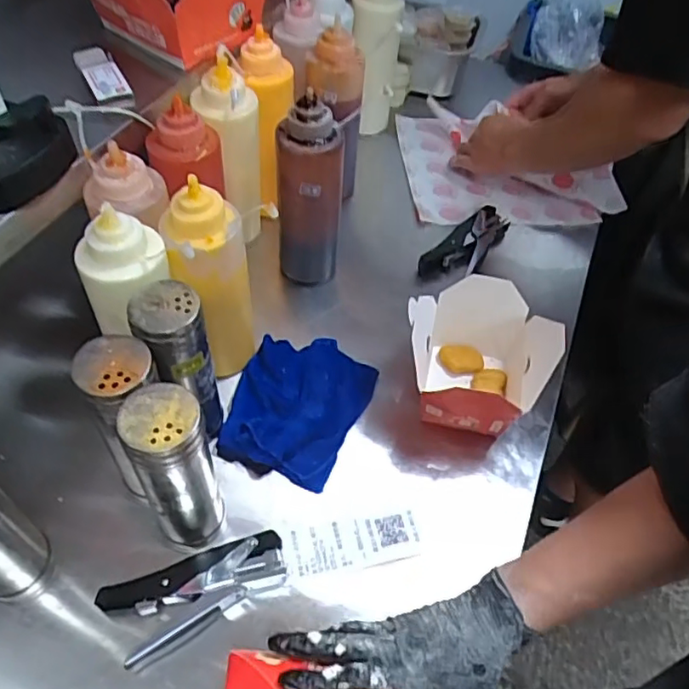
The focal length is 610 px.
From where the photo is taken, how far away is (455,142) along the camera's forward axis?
1.025 metres

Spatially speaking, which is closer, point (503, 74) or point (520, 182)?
point (520, 182)

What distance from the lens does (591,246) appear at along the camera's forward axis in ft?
3.051

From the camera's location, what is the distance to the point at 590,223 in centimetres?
94.6

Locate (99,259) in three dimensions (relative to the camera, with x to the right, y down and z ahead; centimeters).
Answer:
(-21.8, -7.6, 54.1)

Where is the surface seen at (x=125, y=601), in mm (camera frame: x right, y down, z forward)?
(-200, 235, 555)

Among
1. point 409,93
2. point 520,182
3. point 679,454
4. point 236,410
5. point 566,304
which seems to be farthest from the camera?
point 409,93

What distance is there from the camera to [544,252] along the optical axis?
903 mm

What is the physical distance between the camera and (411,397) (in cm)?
74.0

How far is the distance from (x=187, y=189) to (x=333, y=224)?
0.274 metres

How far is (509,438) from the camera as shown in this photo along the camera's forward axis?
70.6 cm

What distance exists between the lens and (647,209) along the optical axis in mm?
1283

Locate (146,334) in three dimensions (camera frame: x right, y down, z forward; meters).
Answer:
(-0.168, -0.008, 0.518)

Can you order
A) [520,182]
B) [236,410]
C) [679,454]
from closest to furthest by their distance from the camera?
[679,454], [236,410], [520,182]

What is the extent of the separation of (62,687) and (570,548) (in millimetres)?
827

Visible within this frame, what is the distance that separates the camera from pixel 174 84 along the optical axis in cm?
76.4

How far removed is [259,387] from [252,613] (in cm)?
24.2

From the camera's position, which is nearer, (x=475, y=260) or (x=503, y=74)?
(x=475, y=260)

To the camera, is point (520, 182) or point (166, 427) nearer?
point (166, 427)

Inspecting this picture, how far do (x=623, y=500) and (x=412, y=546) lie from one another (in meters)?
0.237

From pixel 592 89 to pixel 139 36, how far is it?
537 mm

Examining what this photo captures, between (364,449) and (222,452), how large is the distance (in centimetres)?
25.1

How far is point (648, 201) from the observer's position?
4.124 ft
